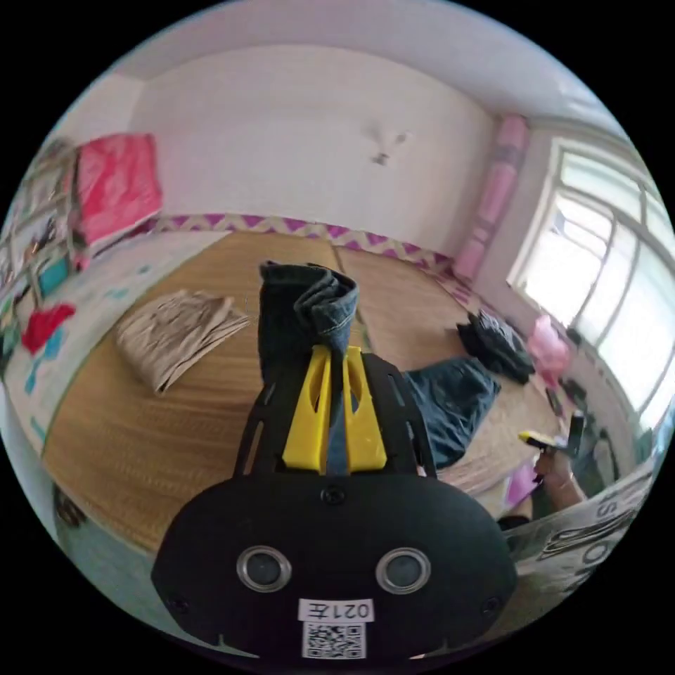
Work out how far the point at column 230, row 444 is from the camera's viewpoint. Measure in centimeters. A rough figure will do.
approximately 45 centimeters
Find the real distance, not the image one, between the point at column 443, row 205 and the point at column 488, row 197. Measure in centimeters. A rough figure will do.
approximately 69 centimeters
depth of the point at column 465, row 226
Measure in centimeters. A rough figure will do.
approximately 228 centimeters
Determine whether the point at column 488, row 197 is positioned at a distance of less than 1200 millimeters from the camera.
no
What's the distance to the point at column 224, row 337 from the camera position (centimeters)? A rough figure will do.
approximately 72 centimeters
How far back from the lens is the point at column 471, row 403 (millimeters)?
approximately 727 millimeters
